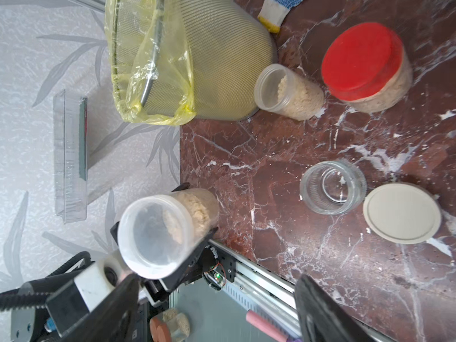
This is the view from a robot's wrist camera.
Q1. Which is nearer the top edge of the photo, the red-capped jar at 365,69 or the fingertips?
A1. the red-capped jar at 365,69

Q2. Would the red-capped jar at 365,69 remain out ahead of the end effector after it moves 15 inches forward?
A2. no

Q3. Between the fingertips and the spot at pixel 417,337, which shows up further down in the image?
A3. the spot at pixel 417,337

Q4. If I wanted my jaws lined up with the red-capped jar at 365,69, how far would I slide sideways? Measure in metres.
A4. 0.16 metres to the right

